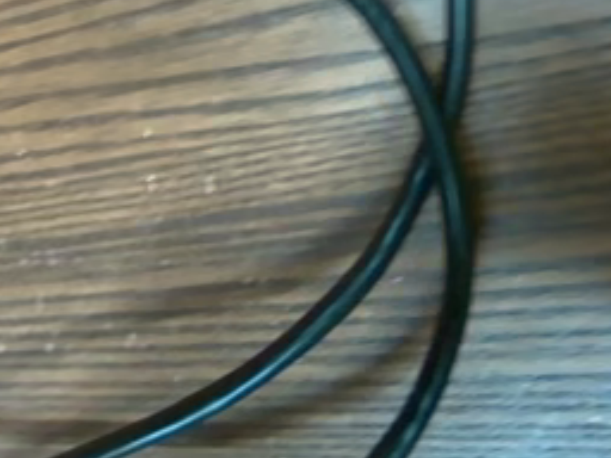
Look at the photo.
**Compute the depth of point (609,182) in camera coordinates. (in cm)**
It's 12.6 centimetres away.

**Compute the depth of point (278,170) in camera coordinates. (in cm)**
It's 14.5 centimetres away.

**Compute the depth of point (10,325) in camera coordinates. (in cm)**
It's 17.5 centimetres away.

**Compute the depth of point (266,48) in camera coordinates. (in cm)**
It's 14.0 centimetres away.

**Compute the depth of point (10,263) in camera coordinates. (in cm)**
It's 17.1 centimetres away.

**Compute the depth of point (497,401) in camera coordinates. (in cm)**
It's 14.1 centimetres away.

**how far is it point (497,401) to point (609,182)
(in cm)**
~4.4 centimetres

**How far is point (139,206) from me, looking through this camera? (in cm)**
15.7 centimetres or so.

